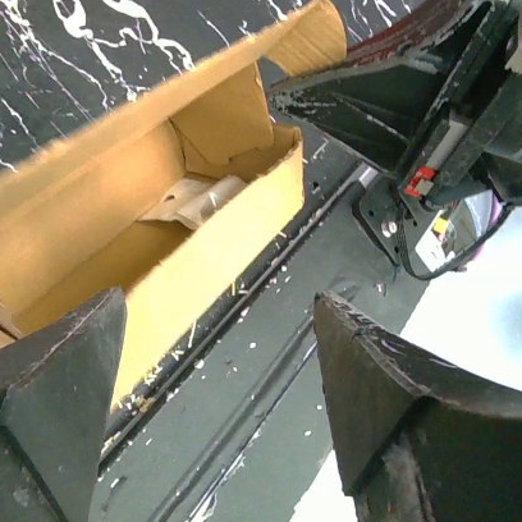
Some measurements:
[request] Tell me the sideways distance I'd have to cover to line up with the cardboard located at (63, 229).
[reply] Something like 3.5 inches left.
[request] What's the camera depth reading for the cardboard located at (63, 229)?
[reply] Looks like 11.1 inches.
